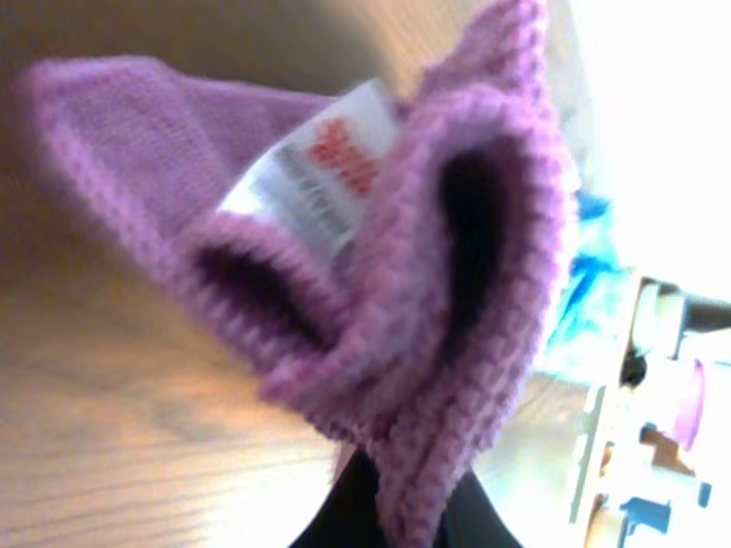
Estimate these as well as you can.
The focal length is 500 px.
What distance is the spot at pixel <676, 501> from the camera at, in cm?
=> About 150.2 centimetres.
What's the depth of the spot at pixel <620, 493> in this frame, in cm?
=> About 127.7 centimetres.
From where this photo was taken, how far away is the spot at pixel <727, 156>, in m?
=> About 0.588 metres.
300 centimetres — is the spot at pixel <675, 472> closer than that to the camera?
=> Yes.
